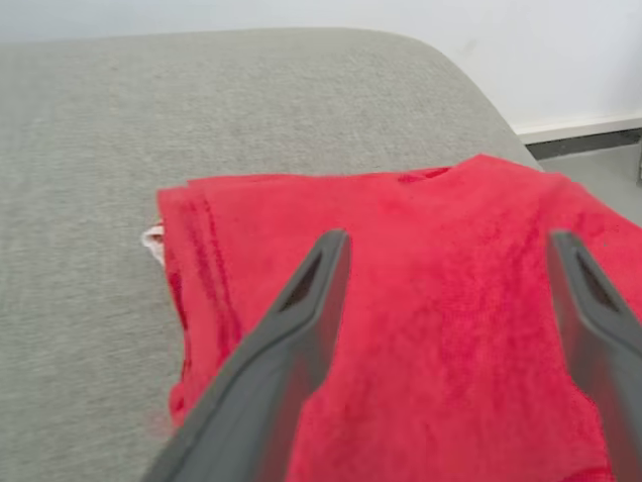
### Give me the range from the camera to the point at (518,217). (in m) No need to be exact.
0.19 m, roughly.

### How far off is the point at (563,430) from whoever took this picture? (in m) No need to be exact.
Somewhere near 0.15 m.

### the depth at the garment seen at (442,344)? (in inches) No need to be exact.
The camera is 6 in from the garment seen at (442,344).

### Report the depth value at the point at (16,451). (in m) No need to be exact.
About 0.17 m from the camera.

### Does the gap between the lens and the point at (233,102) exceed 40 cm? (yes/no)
no

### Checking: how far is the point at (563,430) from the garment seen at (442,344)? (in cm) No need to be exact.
I get 5 cm.

